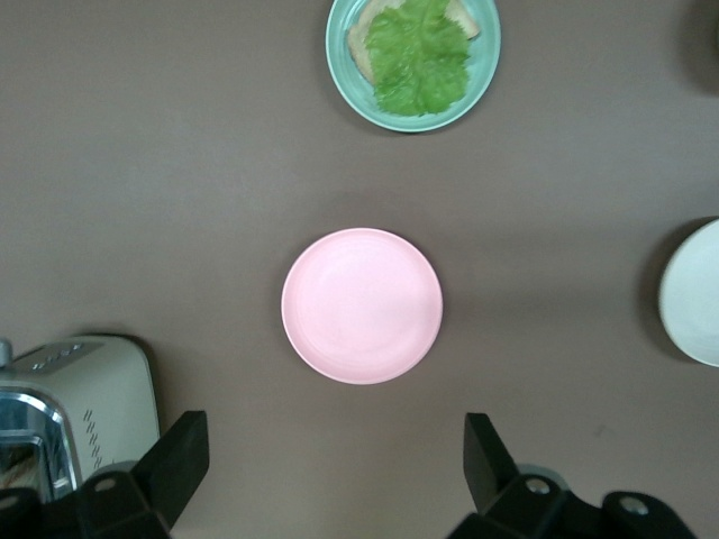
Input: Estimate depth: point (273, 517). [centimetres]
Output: 61.2
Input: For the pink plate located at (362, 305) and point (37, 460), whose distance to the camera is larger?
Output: pink plate located at (362, 305)
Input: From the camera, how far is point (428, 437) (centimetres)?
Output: 58.9
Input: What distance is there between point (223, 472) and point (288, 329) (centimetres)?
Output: 23.4
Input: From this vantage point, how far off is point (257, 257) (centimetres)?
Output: 55.2
